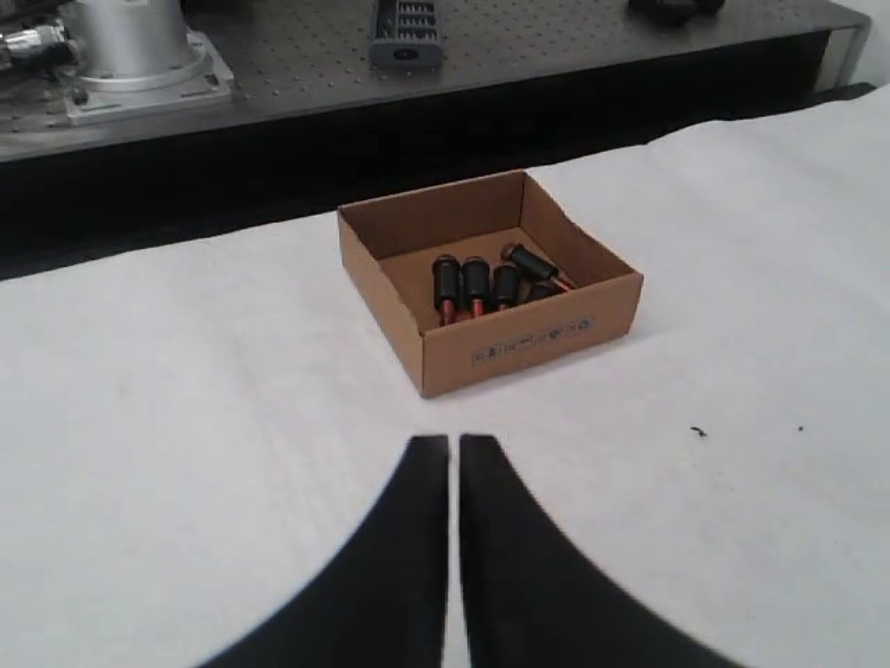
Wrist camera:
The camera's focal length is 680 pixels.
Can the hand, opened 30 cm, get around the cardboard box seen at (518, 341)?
Yep
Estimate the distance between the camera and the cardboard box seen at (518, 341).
~39.7 cm
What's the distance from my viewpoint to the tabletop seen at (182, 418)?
~38.3 cm
